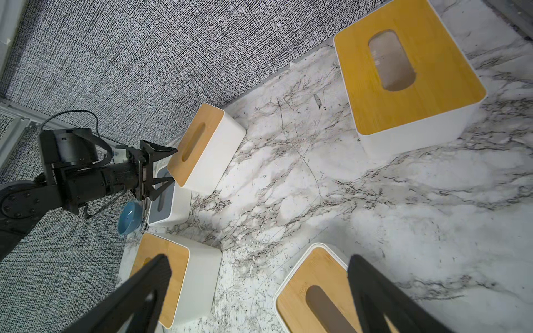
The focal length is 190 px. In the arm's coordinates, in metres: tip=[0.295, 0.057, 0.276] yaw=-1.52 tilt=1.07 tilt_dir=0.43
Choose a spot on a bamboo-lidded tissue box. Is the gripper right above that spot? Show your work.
Bamboo-lidded tissue box: at (415, 89)
Going straight down, the gripper lands at: (356, 269)
Gap right in the image ~ 0.129 m
Gap up in the image ~ 0.191 m
Image right, in the arm's axes = (cos(yaw), sin(yaw)) = (cos(-1.52), sin(-1.52)) = (0.051, -0.999)
Image up, in the arm's axes = (-sin(yaw), cos(yaw)) = (0.999, 0.051)
Move = gap right * image right + gap up * image up = 0.129 * (0.051, -0.999) + 0.191 * (0.999, 0.051) = (0.197, -0.119) m
New position = tip + move = (0.295, 0.057) + (0.197, -0.119) = (0.492, -0.062) m
Length of the move = sqrt(0.197**2 + (-0.119)**2) = 0.230 m
Lined up (within 0.02 m)? 0.230 >= 0.02, so no
